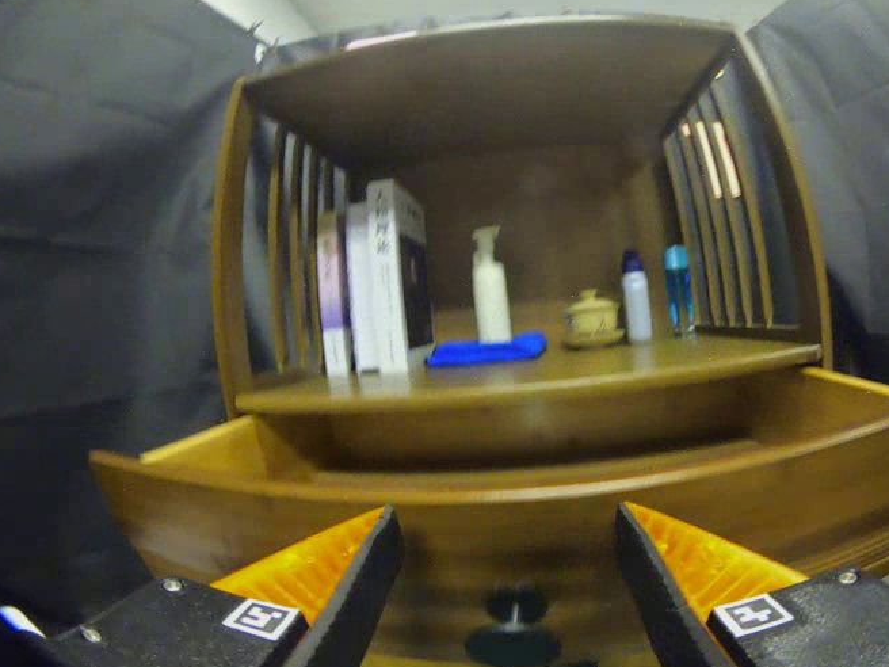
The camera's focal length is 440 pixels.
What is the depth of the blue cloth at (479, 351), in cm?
53.8
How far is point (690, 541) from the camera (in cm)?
10.8
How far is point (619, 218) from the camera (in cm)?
66.6
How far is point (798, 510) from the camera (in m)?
0.141
